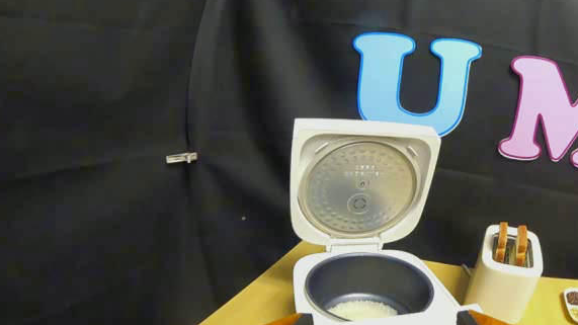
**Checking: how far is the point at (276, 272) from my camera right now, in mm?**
754 millimeters

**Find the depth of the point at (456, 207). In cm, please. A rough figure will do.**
76 centimeters

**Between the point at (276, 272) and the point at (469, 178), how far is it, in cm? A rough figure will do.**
56 centimeters

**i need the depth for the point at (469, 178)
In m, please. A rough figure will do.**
0.73 meters

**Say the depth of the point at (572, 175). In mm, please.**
563 millimeters

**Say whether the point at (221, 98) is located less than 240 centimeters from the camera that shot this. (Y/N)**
Y

